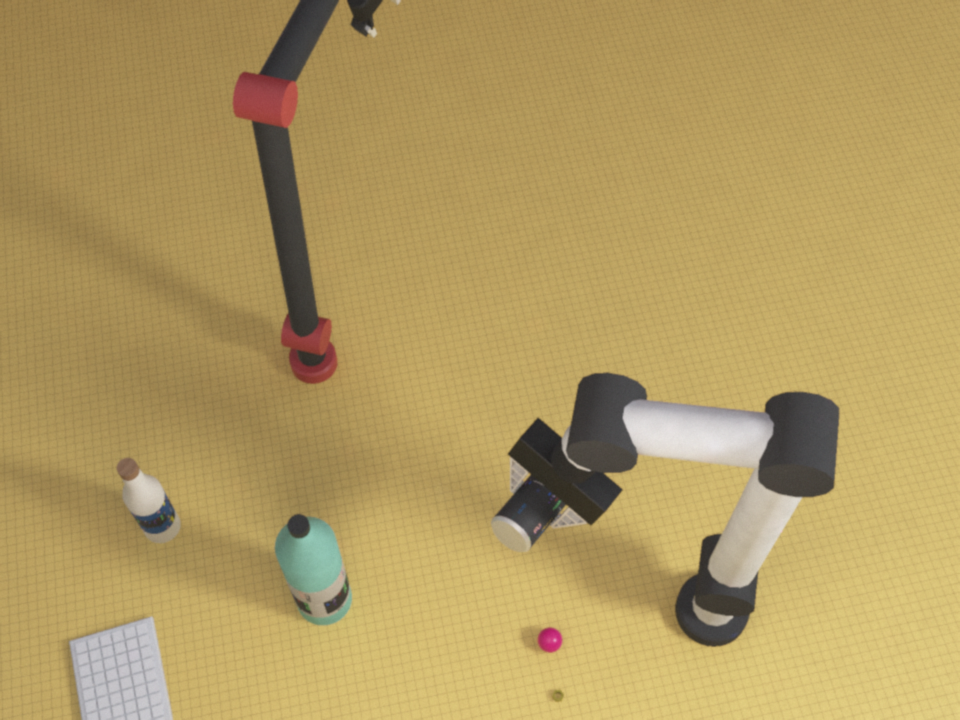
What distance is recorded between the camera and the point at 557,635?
195.9cm

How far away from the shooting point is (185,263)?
2.345m

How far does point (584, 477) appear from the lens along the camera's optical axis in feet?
5.358

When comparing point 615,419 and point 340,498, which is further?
point 340,498

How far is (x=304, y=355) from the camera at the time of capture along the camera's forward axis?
85.21 inches

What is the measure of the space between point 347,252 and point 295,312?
0.325 m

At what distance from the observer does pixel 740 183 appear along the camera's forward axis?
7.945 ft

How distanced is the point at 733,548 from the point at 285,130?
82.4 cm

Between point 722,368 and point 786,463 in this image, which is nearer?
point 786,463

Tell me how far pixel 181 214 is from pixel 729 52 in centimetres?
113.3

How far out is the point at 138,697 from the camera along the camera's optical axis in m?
1.940

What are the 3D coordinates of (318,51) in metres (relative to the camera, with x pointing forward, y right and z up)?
(2.596, -0.327, 0.626)

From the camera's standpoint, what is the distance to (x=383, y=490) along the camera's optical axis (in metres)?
2.119

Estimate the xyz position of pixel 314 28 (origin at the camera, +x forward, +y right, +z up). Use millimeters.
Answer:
(1760, -228, 456)

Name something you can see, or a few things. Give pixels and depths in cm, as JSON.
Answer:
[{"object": "ball", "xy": [550, 640], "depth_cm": 195.3}, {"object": "can", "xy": [526, 515], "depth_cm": 174.2}]

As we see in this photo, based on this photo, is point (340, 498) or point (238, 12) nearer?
point (340, 498)

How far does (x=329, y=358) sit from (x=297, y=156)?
477 mm

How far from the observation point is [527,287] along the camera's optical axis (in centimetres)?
231.2
